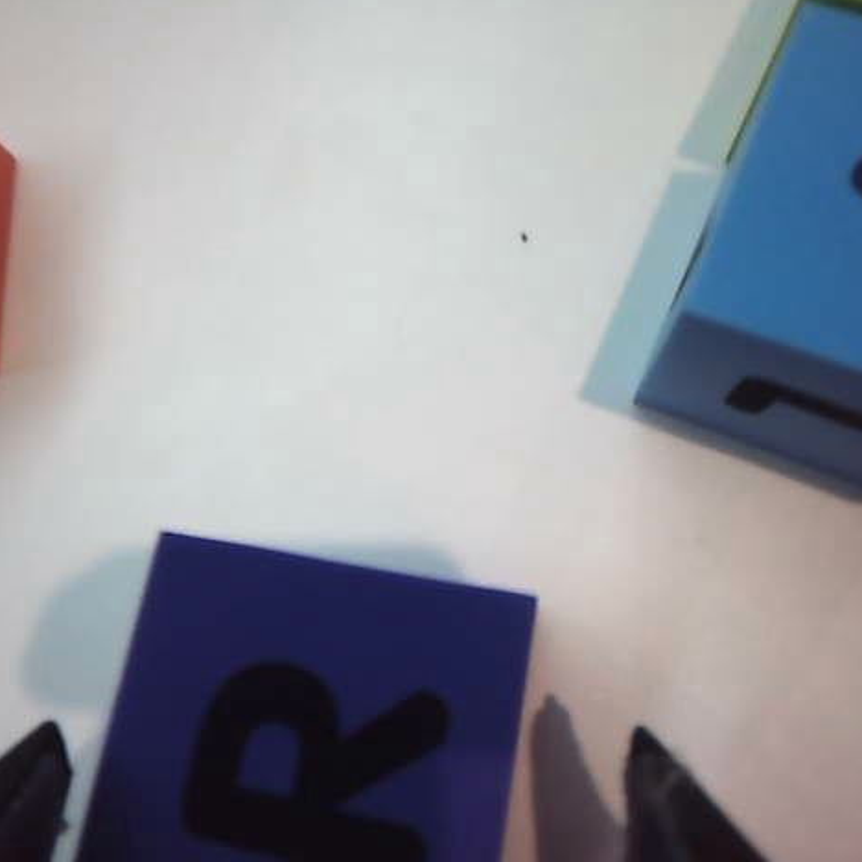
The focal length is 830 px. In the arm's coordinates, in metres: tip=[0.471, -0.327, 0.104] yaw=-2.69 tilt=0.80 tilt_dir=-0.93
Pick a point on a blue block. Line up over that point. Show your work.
Blue block: at (831, 332)
Going straight down, the gripper lands at: (358, 750)
Error right in the picture ≈ 0.060 m
Error up in the picture ≈ 0.053 m
Picture right, in the arm's axes = (cos(yaw), sin(yaw)) = (cos(-2.69), sin(-2.69)) = (-0.900, -0.436)
Picture up, in the arm's axes = (-sin(yaw), cos(yaw)) = (0.436, -0.900)
Move = error right · picture right + error up · picture up = 0.060 · (-0.900, -0.436) + 0.053 · (0.436, -0.900) = (-0.031, -0.074) m
Goal = tip + move = (0.471, -0.327) + (-0.031, -0.074) = (0.440, -0.401) m
Length of the move = √((-0.031)² + (-0.074)²) = 0.080 m
Lined up before moving (within 0.02 m)? 0.080 ≥ 0.02, so no
